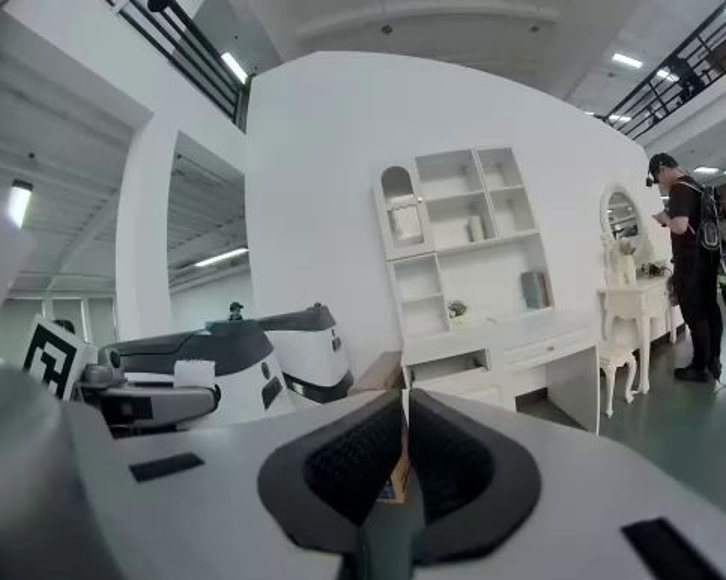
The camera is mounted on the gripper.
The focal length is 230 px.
[request] What's the as-the-crow-flies distance from the desk at (529, 341) to the surface at (308, 298)?
[A] 0.67 meters
[B] 1.45 meters
[C] 0.98 meters
[D] 2.15 meters
[reply] [B]
[request] Please report the distance between the lens and the surface at (356, 296).
[A] 1.62 meters
[B] 0.74 meters
[reply] [A]
[request] For the desk at (529, 341) and the surface at (241, 187), whose distance to the camera is larger?
[A] the surface at (241, 187)
[B] the desk at (529, 341)
[reply] [A]
[request] I need to know which is nearer the camera, the surface at (232, 110) or the surface at (595, 164).
[A] the surface at (595, 164)
[B] the surface at (232, 110)
[reply] [A]
